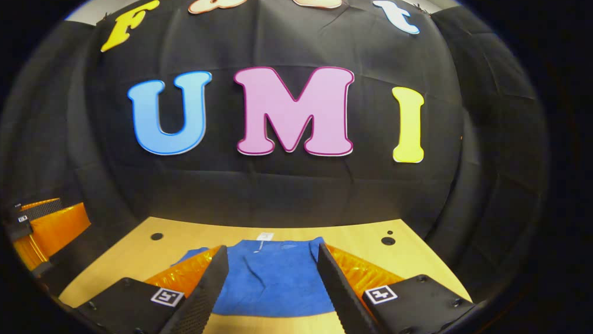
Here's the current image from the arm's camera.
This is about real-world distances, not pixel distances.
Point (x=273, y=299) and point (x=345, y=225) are 0.455 meters apart.
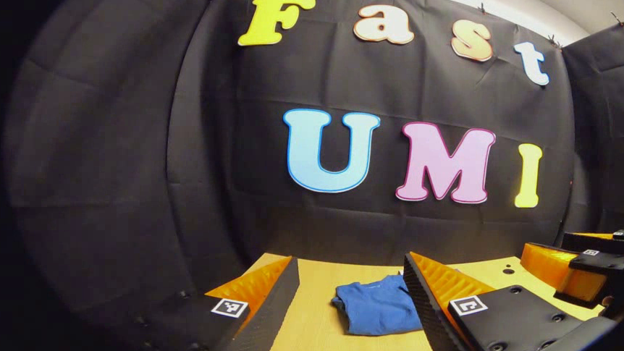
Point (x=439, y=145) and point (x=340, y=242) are 0.539 meters apart.
